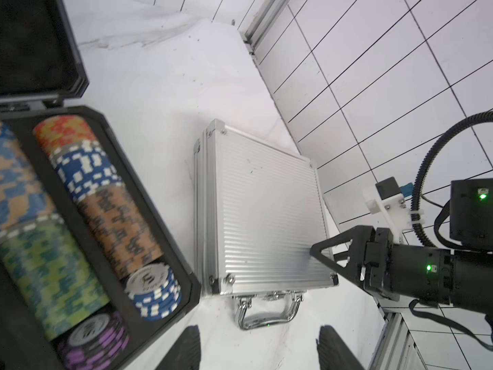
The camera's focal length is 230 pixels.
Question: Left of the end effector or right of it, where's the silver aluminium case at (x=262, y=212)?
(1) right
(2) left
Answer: 1

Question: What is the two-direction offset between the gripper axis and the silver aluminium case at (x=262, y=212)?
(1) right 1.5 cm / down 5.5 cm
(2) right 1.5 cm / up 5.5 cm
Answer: 1

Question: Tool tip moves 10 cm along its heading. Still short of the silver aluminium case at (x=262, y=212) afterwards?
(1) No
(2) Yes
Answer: 2

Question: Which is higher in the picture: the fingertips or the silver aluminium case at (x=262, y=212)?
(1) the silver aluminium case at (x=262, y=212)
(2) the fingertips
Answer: 1

